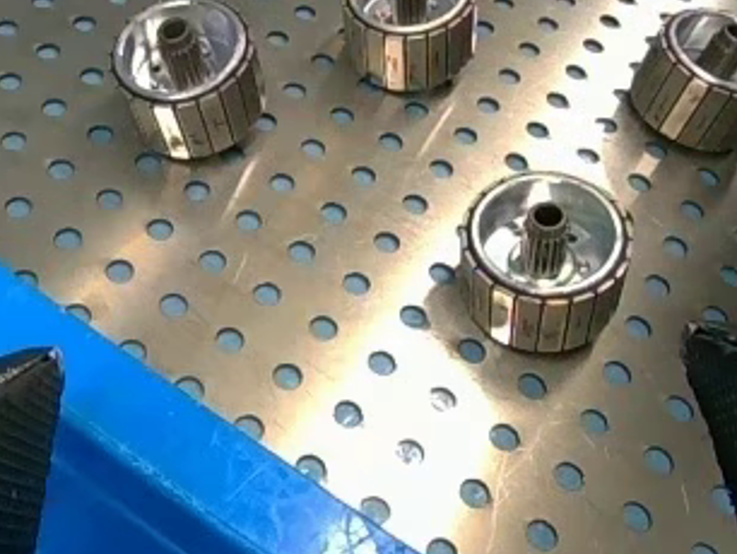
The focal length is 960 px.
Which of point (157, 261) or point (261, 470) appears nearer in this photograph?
point (261, 470)

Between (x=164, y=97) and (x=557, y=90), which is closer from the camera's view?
(x=164, y=97)

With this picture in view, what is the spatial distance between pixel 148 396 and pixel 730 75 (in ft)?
0.628

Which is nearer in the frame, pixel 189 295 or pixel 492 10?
pixel 189 295

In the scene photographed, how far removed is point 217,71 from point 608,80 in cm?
11.4

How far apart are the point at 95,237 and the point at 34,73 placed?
0.055m

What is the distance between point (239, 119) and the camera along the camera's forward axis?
227mm

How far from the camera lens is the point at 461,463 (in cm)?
19.5

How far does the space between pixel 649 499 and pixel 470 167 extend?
0.090m

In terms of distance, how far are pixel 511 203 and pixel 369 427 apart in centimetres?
5.7

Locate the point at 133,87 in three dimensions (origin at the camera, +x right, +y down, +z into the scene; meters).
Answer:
(-0.054, -0.043, 0.212)

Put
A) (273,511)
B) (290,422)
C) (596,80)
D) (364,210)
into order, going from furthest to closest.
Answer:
(596,80), (364,210), (290,422), (273,511)

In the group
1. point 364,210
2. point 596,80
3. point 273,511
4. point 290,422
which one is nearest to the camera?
point 273,511

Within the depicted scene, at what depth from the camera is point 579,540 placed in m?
0.191

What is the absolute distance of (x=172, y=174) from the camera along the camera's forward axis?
0.222m

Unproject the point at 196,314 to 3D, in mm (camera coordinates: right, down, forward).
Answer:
(-37, 8, 203)

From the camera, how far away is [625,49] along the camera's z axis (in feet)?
0.916

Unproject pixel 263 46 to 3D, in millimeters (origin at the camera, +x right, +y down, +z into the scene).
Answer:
(-28, -62, 252)

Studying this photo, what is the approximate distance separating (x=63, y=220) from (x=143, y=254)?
2.0 cm

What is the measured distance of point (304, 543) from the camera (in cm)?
11.4

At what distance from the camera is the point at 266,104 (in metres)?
0.241

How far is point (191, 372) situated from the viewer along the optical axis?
0.194 m

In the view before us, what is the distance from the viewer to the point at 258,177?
0.745 ft
